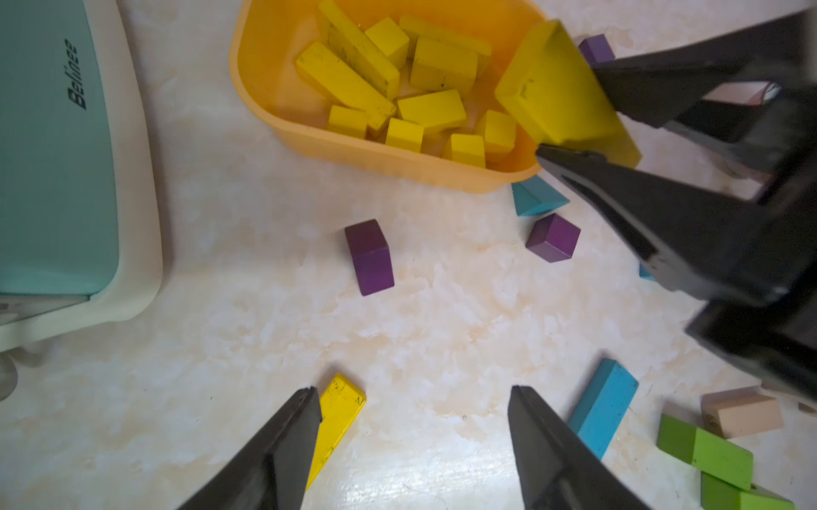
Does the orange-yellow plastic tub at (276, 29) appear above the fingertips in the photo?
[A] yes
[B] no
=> A
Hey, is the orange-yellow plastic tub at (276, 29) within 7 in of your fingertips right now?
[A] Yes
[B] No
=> B
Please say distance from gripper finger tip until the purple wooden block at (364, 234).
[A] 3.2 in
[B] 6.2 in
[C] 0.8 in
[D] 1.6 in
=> B
